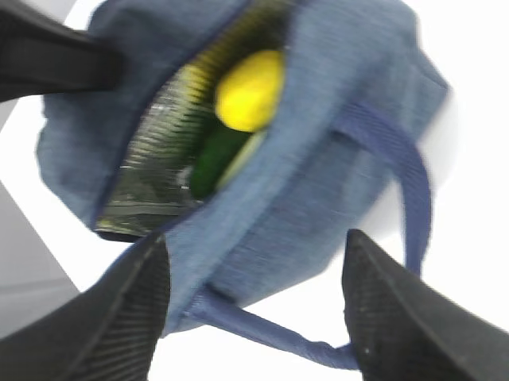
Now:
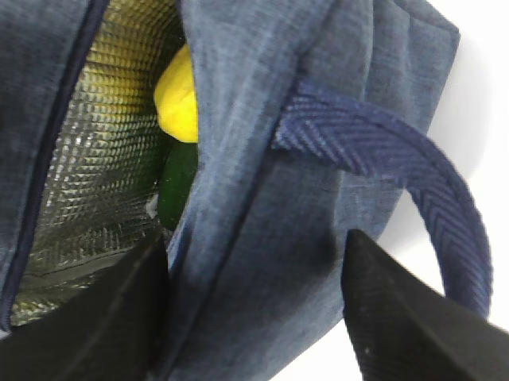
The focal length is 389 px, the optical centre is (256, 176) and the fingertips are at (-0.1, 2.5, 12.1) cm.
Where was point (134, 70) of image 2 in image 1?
[213, 66]
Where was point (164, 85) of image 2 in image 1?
[230, 83]
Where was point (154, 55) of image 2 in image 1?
[227, 59]
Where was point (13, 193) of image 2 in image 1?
[114, 133]
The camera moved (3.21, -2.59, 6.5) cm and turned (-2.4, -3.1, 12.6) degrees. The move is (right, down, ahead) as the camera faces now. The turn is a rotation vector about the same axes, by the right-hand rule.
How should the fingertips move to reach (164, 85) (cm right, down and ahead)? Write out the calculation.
Same point in image 1: (230, 83)
Lens distortion: small
Corrected for the turn = (230, 83) rotated by (2.4, 3.1, -12.6) degrees = (229, 72)
Disparity in x = 229 − 164 = 65 px
Pixels from centre = 229 − 256 = -27 px
Depth = (focal length × move right − pixels from centre × move ahead) / disparity = (389 × 3.21 − (-27) × 6.5) / 65 = (1248.69 − (-175.5)) / 65 = 1424.19 / 65 = 21.9 cm
Right of the camera = (x − centre x) × depth / focal length = (164 − 256) × 21.9 / 389 = -5.2 cm
Down from the camera = (y − centre y) × depth / focal length = (85 − 176) × 21.9 / 389 = -5.1 cm
From the fingertips = (right, down, depth) − fingertips = (-5.2, -5.1, 21.9) − (-0.1, 2.5, 12.1) = (-5.1, -7.6, 9.8) cm
Between the fingers? no
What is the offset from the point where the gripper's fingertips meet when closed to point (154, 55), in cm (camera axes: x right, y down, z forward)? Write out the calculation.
Same point in image 1: (227, 59)
Lens distortion: small
Corrected for the turn = (227, 59) rotated by (2.4, 3.1, -12.6) degrees = (221, 49)
Disparity in x = 221 − 154 = 67 px
Pixels from centre = 221 − 256 = -35 px
Depth = (focal length × move right − pixels from centre × move ahead) / disparity = (389 × 3.21 − (-35) × 6.5) / 67 = (1248.69 − (-227.5)) / 67 = 1476.19 / 67 = 22.0 cm
Right of the camera = (x − centre x) × depth / focal length = (154 − 256) × 22.0 / 389 = -5.8 cm
Down from the camera = (y − centre y) × depth / focal length = (55 − 176) × 22.0 / 389 = -6.8 cm
From the fingertips = (right, down, depth) − fingertips = (-5.8, -6.8, 22.0) − (-0.1, 2.5, 12.1) = (-5.7, -9.3, 9.9) cm
Between the fingers? no
